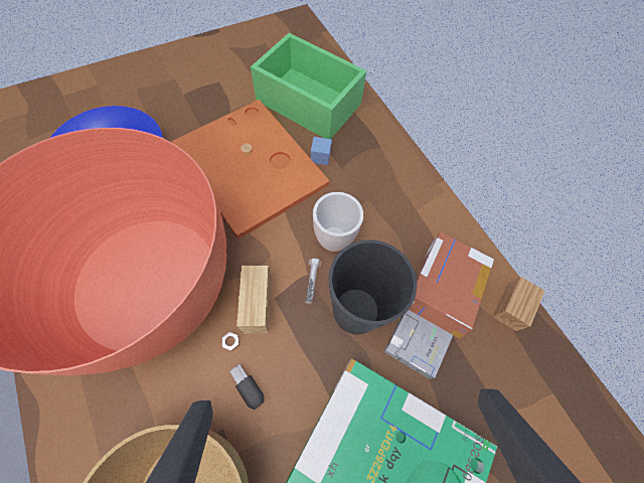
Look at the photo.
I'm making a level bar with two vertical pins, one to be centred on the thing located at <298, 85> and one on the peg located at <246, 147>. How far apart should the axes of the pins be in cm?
13.1
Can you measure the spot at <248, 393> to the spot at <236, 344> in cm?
5.0
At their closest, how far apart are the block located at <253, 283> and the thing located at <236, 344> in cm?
0.6
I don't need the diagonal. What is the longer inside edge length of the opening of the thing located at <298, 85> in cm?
11.8
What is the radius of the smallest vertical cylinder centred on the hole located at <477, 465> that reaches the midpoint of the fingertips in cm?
15.0
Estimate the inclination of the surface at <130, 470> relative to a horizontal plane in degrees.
77
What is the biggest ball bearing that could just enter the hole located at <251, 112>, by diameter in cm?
1.9
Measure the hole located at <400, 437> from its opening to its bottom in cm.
0.8
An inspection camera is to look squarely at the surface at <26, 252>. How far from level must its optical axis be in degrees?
14
